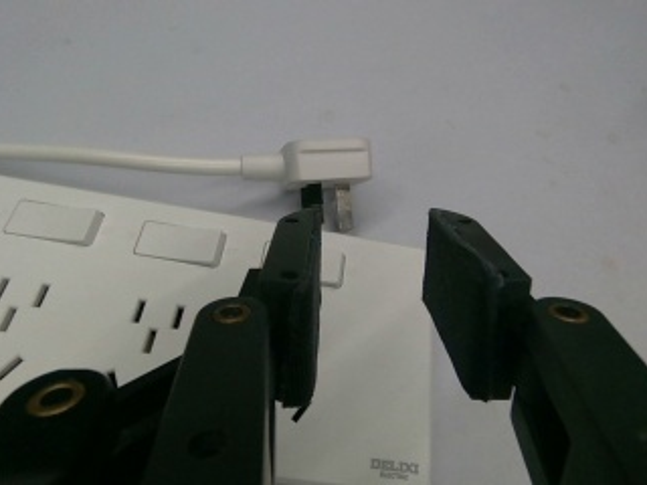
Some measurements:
| the power strip located at (x=67, y=304) compared to the white plug located at (x=324, y=160), nearer | the power strip |
| the spot at (x=504, y=35) or the spot at (x=605, y=223) in front | the spot at (x=605, y=223) |
| the spot at (x=601, y=108) vs the spot at (x=492, y=433) nearer | the spot at (x=492, y=433) |
| direct distance the spot at (x=504, y=35)–the spot at (x=605, y=223) | 0.141 m |
| far object the spot at (x=13, y=120) vs the spot at (x=265, y=296) | the spot at (x=13, y=120) |
| depth to the spot at (x=314, y=83) | 0.235 m |
| measured distance the white plug located at (x=324, y=160) to the power strip located at (x=67, y=304) | 0.101 m |
